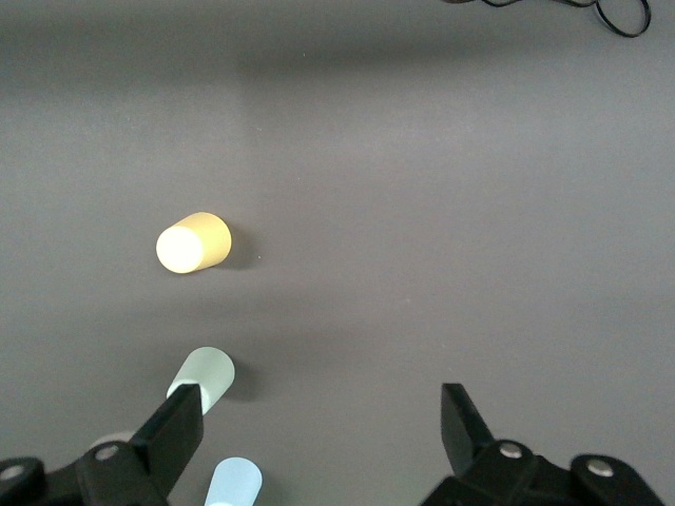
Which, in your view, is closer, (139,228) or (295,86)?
(295,86)

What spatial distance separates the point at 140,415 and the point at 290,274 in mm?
322

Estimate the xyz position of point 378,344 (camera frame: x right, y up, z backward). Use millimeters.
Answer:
(55, -130, -592)

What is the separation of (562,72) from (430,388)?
0.468m

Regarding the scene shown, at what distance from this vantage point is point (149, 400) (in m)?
0.611

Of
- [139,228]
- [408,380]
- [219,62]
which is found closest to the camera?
[219,62]

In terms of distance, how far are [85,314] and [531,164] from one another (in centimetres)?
65.8

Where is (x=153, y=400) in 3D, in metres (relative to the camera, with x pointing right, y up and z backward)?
(-0.281, -0.219, -0.611)

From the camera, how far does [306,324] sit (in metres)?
0.587

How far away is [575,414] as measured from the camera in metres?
0.612

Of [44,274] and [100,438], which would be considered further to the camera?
[100,438]

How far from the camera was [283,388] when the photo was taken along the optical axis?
1.988ft

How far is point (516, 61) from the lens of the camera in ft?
1.706

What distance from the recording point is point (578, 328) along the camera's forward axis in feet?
1.922

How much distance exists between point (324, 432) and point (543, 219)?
44.5cm

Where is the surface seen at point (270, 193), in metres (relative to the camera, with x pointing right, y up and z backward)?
(-0.094, 0.083, -0.553)

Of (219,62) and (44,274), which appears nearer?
(219,62)

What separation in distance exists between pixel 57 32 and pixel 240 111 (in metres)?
0.251

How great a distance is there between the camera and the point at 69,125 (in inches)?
21.15

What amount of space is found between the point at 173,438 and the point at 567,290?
23.03 inches

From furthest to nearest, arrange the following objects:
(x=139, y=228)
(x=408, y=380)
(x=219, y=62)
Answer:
1. (x=408, y=380)
2. (x=139, y=228)
3. (x=219, y=62)

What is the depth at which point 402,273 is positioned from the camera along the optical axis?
22.52 inches

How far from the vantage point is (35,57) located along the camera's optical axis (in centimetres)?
52.2
